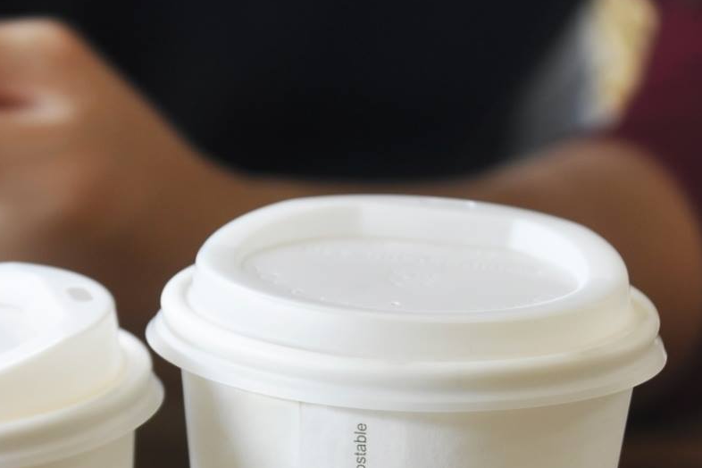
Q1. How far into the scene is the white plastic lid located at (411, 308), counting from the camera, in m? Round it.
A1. 0.39m or so.

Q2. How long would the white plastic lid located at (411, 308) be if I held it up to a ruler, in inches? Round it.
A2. 3in or so.

